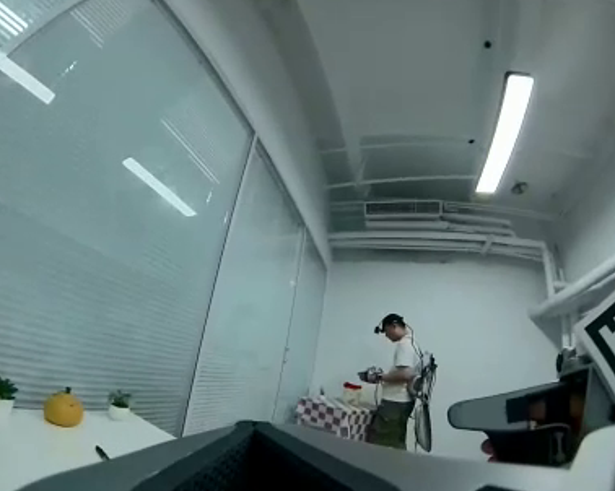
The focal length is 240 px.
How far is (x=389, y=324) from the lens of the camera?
229.5 cm

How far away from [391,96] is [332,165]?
42.01 inches

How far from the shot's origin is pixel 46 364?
13.65 inches

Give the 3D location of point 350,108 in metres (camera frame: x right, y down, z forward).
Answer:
(0.449, -1.334, 2.379)

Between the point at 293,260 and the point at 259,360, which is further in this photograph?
the point at 293,260

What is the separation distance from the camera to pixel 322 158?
9.887 feet

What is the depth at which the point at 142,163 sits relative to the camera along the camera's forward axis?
0.730 metres

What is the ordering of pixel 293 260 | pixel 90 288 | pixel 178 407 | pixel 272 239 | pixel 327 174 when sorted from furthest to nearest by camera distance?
pixel 327 174 > pixel 293 260 > pixel 272 239 > pixel 178 407 > pixel 90 288

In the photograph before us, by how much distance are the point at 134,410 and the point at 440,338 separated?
3.182 meters

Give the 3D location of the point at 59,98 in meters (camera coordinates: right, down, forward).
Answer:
(-0.637, -0.462, 0.441)

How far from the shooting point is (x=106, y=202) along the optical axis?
1.938 feet

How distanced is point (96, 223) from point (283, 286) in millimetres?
1455

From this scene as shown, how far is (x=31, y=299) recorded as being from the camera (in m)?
0.349

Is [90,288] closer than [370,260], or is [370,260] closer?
[90,288]

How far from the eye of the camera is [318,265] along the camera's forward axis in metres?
2.940

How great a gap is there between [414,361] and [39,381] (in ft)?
8.115

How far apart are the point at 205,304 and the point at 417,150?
2.740m

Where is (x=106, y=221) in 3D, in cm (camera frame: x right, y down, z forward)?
(-58.2, -9.8, 58.6)

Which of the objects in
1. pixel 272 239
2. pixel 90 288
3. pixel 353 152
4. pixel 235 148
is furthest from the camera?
pixel 353 152

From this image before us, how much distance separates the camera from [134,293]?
2.147ft

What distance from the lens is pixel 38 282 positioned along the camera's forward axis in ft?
1.223

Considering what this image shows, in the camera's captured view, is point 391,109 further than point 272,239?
Yes

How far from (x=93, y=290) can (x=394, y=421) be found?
230.0cm
